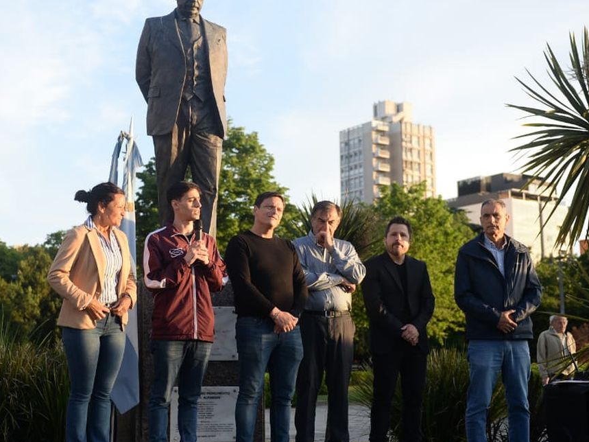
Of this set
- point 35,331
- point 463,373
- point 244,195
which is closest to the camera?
point 463,373

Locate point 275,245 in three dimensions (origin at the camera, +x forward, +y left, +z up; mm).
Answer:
(5973, 126, -164)

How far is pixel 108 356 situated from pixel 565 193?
461 cm

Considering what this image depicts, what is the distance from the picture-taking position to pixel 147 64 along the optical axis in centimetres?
739

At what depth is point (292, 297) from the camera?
5.93m

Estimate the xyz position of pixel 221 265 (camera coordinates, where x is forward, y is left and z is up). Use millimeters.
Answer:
(5933, 490, -302)

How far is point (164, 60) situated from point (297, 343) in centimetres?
272

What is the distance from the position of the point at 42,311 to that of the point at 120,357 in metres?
37.3

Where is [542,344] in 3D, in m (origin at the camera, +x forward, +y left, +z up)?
(11.24, -3.07, -1.54)

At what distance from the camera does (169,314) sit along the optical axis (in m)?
5.52

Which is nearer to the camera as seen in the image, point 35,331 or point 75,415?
point 75,415

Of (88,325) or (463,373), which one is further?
(463,373)

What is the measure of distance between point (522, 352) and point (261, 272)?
83.8 inches

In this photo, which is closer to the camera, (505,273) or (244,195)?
(505,273)

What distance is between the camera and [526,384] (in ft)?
21.6

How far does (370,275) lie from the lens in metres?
6.78

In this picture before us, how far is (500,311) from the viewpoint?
6.52 meters

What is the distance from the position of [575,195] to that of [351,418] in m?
9.12

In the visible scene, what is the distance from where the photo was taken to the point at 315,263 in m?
6.36

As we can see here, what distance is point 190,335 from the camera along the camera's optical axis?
5.53 meters

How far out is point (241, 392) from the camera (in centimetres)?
582

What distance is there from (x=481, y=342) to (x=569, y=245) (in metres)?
1.99

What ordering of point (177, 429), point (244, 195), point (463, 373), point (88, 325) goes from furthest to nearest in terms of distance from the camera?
point (244, 195) > point (463, 373) > point (177, 429) > point (88, 325)
